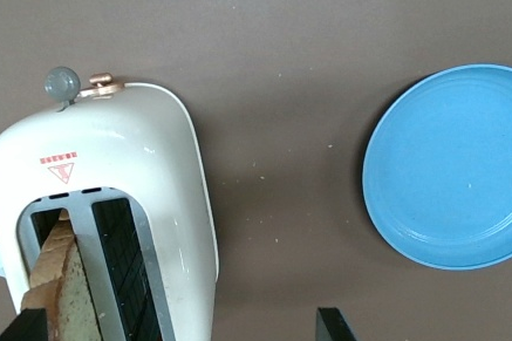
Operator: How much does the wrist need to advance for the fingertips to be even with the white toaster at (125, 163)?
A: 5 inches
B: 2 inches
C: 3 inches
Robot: A
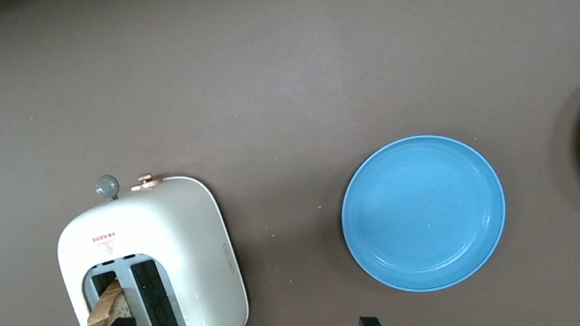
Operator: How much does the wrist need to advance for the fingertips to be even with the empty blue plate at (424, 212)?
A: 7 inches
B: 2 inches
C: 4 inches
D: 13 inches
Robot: D
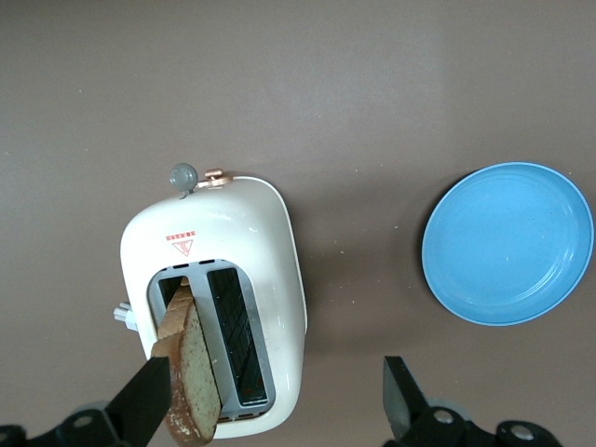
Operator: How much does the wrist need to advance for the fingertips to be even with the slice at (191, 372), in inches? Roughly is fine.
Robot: 4 inches
